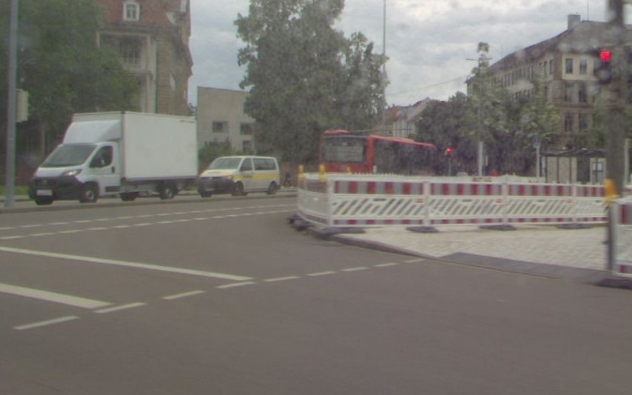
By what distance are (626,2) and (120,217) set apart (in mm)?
14565

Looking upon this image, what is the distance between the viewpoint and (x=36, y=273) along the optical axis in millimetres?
10166

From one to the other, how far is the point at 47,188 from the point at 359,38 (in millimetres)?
53173

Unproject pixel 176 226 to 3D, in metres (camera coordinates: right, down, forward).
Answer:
(-3.06, 0.61, 17.44)

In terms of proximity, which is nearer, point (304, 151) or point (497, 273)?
point (497, 273)

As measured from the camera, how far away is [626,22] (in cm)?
959

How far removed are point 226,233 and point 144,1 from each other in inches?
2601

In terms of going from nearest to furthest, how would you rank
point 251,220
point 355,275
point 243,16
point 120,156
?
point 355,275
point 251,220
point 120,156
point 243,16

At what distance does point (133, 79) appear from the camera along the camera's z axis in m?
66.8

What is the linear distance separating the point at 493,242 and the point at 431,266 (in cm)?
263

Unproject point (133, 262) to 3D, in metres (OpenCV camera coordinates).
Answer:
(-2.56, 0.88, 11.23)

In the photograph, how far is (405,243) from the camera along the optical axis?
13.1 meters

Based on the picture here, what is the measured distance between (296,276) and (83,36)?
5670 centimetres

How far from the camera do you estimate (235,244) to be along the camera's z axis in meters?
13.9

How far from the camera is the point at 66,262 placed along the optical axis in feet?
36.7

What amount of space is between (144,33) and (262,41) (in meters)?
11.1

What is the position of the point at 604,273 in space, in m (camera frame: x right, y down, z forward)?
(3.98, 1.05, 9.46)

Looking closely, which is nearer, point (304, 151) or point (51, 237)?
point (51, 237)

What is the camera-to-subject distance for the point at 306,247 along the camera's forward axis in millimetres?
13418

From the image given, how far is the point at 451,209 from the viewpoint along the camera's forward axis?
26060mm

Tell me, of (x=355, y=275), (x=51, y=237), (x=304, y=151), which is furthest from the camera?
(x=304, y=151)

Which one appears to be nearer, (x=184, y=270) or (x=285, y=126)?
(x=184, y=270)

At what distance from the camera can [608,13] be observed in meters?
9.54
